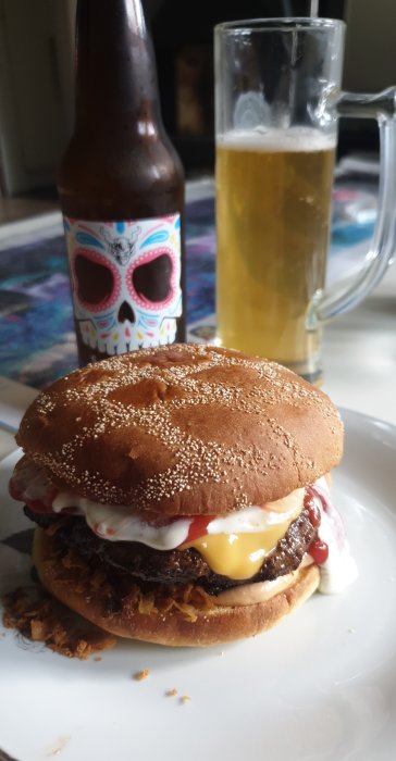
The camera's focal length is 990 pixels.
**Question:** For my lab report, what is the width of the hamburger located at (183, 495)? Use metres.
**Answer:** roughly 0.117 m

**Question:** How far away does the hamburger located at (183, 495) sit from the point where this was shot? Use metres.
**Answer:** roughly 0.333 m

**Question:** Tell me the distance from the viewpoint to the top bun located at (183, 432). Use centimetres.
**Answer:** roughly 34.3 cm

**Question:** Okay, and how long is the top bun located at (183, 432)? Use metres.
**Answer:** roughly 0.114 m

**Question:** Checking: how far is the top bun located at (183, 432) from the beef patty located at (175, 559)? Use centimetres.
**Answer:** roughly 4.5 cm

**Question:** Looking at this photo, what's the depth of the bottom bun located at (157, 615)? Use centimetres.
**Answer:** roughly 34.4 cm

